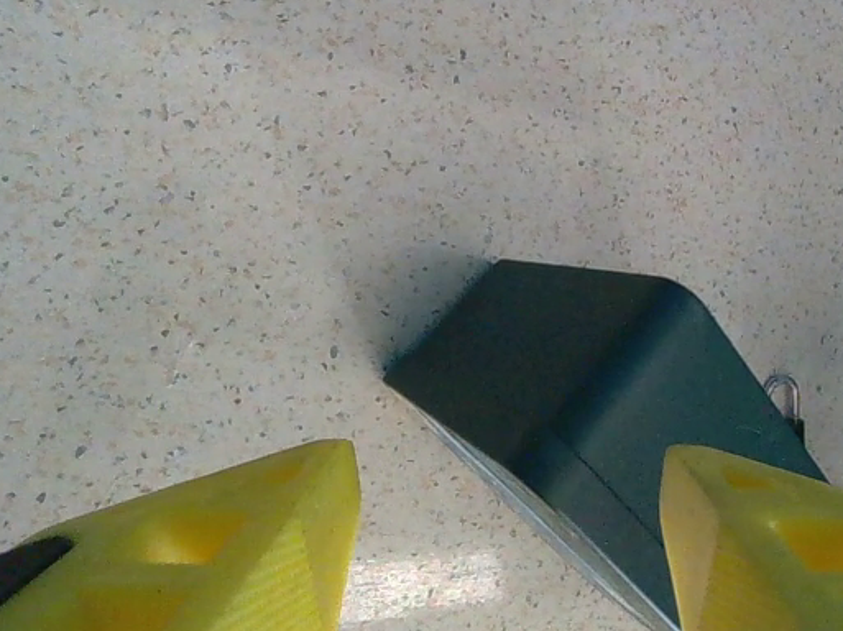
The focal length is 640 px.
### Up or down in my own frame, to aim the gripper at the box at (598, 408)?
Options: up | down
down

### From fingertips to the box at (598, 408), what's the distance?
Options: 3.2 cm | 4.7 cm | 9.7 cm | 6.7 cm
9.7 cm

